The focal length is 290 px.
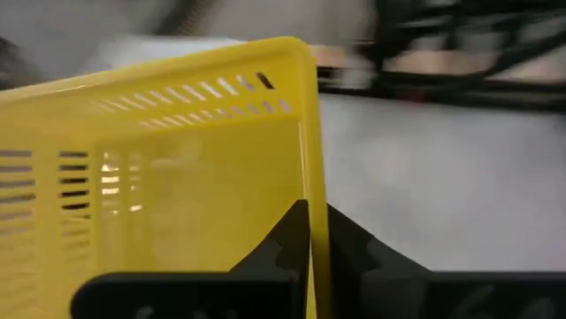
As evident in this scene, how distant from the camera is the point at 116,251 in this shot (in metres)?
0.203

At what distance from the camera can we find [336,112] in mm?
616

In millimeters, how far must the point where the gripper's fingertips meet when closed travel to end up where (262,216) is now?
70

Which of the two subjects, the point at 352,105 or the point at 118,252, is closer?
the point at 118,252

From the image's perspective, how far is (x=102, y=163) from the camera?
8.19 inches

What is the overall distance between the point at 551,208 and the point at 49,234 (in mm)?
641

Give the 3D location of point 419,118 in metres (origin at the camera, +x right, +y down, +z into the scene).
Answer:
(0.275, -0.090, 0.585)

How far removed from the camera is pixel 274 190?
0.566 feet

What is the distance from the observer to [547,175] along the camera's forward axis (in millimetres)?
486

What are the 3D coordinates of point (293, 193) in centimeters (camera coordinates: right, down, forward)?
(0.4, 1.8, 16.9)

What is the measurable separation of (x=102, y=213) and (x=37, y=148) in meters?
0.058

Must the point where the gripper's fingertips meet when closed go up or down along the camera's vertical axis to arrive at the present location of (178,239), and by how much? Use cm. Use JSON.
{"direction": "down", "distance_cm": 3.2}

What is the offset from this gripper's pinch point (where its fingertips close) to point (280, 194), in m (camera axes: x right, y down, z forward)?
(-0.013, 0.000, 0.062)

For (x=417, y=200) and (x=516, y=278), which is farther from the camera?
(x=417, y=200)

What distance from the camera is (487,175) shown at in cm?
49.7

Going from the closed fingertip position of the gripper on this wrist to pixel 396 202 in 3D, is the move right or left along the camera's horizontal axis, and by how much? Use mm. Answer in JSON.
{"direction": "right", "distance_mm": 180}

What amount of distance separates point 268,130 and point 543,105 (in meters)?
0.653

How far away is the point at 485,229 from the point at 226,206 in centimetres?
44.8

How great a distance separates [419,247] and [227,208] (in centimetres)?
37.3

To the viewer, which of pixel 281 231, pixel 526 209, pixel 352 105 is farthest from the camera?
pixel 352 105

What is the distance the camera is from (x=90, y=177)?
0.675 feet

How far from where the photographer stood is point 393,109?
23.81 inches

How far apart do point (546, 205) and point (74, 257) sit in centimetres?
62.7

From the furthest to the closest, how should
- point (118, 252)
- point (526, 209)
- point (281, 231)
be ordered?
point (526, 209) > point (118, 252) > point (281, 231)

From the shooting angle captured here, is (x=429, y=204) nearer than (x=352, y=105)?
Yes

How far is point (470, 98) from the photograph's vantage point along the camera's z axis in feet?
1.925

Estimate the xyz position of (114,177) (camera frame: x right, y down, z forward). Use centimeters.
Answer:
(-12.4, 1.1, 20.6)
